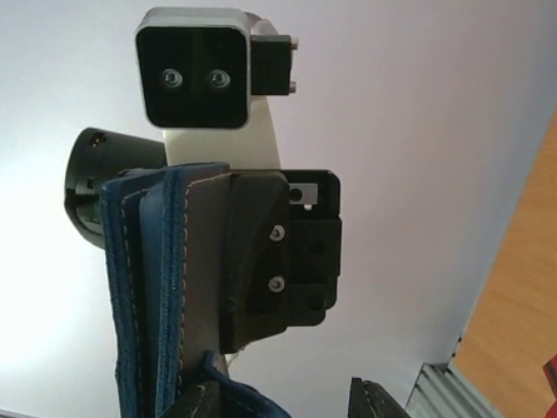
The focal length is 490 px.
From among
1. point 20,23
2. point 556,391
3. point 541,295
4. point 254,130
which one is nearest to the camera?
point 254,130

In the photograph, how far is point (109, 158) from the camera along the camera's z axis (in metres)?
0.28

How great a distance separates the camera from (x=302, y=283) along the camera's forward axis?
0.22 metres

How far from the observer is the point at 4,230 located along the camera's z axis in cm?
77.8

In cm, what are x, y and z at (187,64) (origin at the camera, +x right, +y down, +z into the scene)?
(-3.4, -5.4, 18.7)

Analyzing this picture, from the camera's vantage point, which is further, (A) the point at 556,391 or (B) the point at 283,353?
(B) the point at 283,353

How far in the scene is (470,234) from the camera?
0.86 metres

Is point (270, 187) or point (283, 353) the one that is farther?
point (283, 353)

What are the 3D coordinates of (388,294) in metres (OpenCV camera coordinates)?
(0.196, 0.153, 0.869)

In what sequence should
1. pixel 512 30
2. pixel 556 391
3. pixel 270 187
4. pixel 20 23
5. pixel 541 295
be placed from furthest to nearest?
pixel 512 30 > pixel 20 23 > pixel 541 295 > pixel 556 391 > pixel 270 187

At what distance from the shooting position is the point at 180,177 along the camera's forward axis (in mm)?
103

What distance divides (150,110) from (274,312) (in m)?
0.09

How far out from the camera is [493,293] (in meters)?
0.78

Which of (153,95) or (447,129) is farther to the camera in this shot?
(447,129)

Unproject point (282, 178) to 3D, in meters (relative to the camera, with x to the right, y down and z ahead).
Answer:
(0.001, -0.012, 0.191)

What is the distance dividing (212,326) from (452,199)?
0.79 meters

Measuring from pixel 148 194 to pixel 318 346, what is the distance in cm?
81.9

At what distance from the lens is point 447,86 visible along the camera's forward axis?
821mm

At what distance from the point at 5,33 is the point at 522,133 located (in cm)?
84.0

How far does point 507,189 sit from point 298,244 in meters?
0.75

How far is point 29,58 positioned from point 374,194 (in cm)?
58.0

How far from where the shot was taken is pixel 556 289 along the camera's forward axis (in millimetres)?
647

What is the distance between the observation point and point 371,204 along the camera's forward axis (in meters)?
0.84
